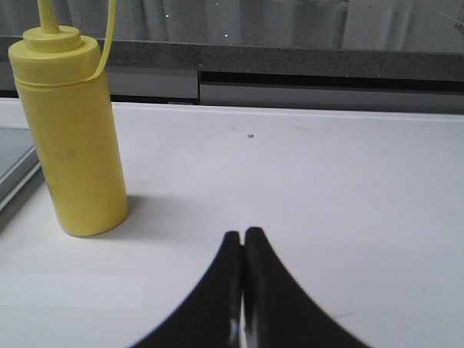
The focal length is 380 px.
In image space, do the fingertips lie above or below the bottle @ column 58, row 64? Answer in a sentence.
In the photo, the fingertips are below the bottle @ column 58, row 64.
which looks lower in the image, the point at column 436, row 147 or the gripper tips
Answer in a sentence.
In the image, the gripper tips appear lower than the point at column 436, row 147.
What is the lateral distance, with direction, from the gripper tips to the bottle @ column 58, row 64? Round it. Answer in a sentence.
The horizontal offset in the image from the tool tip to the bottle @ column 58, row 64 is 13 centimetres to the left.
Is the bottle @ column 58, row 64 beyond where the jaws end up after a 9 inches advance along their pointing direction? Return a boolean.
false
